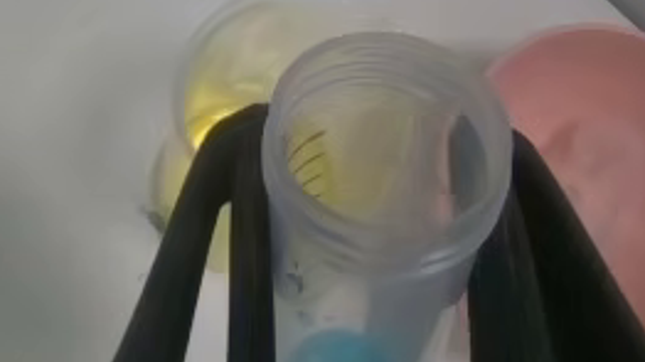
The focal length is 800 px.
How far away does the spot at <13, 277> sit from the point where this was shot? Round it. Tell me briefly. From where the picture was taken, the spot at <13, 277> is about 31 centimeters away.
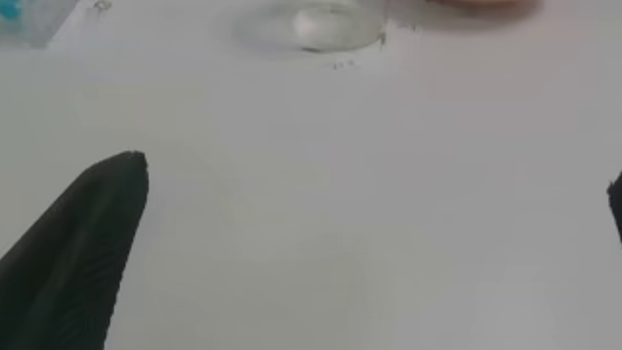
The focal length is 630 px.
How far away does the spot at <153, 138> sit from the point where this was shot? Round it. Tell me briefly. From where the picture was taken, the spot at <153, 138> is about 37 centimeters away.
